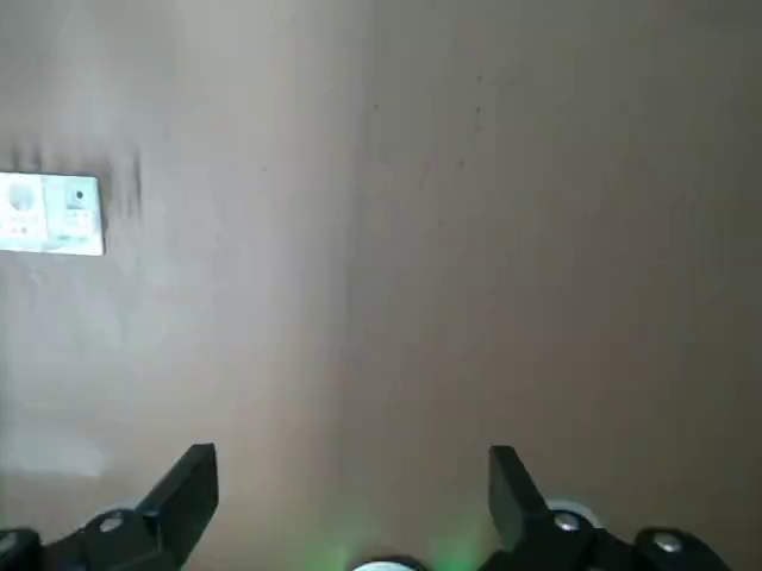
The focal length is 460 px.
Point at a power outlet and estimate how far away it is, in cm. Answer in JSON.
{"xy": [51, 214], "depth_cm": 58.0}
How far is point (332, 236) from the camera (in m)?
0.58
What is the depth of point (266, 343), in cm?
61.3
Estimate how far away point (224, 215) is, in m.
0.58
